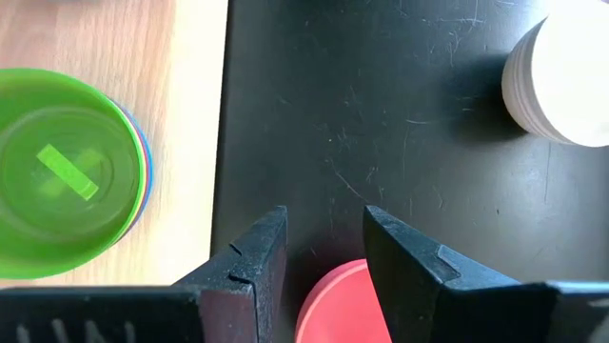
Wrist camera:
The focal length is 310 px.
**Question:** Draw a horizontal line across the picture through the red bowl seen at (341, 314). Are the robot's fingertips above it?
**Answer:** Yes.

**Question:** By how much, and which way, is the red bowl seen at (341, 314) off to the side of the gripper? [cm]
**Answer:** About 2.7 centimetres right.

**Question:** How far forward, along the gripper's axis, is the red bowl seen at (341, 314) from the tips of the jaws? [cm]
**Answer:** The red bowl seen at (341, 314) is 14.2 centimetres ahead.

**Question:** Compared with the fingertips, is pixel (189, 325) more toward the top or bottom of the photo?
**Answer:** Pixel (189, 325) is closer to the bottom edge than the fingertips.

